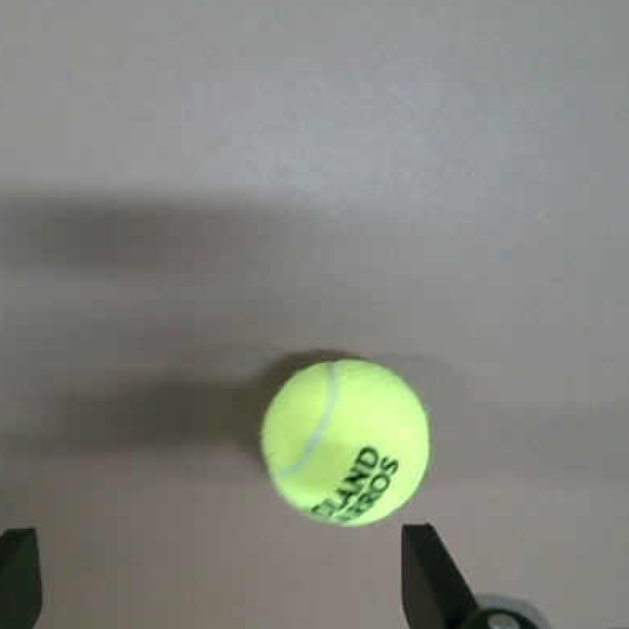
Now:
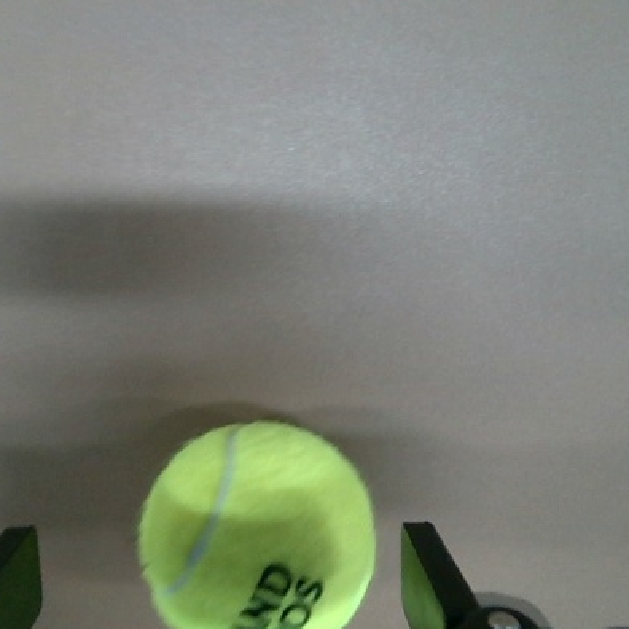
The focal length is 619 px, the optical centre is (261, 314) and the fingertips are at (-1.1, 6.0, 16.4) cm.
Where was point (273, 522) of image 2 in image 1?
[365, 422]
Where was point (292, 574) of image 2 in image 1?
[378, 454]
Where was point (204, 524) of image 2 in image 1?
[317, 424]
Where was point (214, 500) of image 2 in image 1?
[323, 408]
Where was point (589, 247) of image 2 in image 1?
[592, 235]
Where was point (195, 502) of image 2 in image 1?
[309, 410]
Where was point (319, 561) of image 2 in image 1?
[396, 448]
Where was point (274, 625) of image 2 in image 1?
[366, 488]
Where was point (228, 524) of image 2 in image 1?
[334, 423]
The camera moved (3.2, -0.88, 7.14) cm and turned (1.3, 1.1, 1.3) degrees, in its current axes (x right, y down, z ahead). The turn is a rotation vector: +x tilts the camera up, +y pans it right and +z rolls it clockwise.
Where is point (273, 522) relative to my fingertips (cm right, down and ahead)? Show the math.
In image 1: (365, 422)
Lens distortion: small
Without the rotation = (365, 422) rotated by (-1.3, -1.1, -1.3) degrees = (356, 434)
Shift in y = 434 − 522 = -88 px
Pixels from centre = 434 − 314 = 120 px
Depth = (focal length × move down − pixels from centre × move ahead) / shift = (619 × (-0.88) − 120 × 7.14) / (-88) = (-544.72 − 856.8) / (-88) = -1401.52 / (-88) = 15.9 cm
Right of the camera = (x − centre x) × depth / focal length = (273 − 261) × 15.9 / 619 = 0.3 cm
Down from the camera = (y − centre y) × depth / focal length = (522 − 314) × 15.9 / 619 = 5.3 cm
Offset = (right, down, depth) − fingertips = (0.3, 5.3, 15.9) − (-1.1, 6.0, 16.4) = (1.4, -0.7, -0.5) cm
Between the fingers? yes
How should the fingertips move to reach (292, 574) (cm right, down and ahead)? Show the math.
In image 1: (378, 454)
Lens distortion: small
Without the rotation = (378, 454) rotated by (-1.3, -1.1, -1.3) degrees = (370, 466)
Shift in y = 466 − 574 = -108 px
Pixels from centre = 466 − 314 = 152 px
Depth = (focal length × move down − pixels from centre × move ahead) / shift = (619 × (-0.88) − 152 × 7.14) / (-108) = (-544.72 − 1085.28) / (-108) = -1630 / (-108) = 15.1 cm
Right of the camera = (x − centre x) × depth / focal length = (292 − 261) × 15.1 / 619 = 0.8 cm
Down from the camera = (y − centre y) × depth / focal length = (574 − 314) × 15.1 / 619 = 6.3 cm
Offset = (right, down, depth) − fingertips = (0.8, 6.3, 15.1) − (-1.1, 6.0, 16.4) = (1.9, 0.3, -1.3) cm
Between the fingers? yes
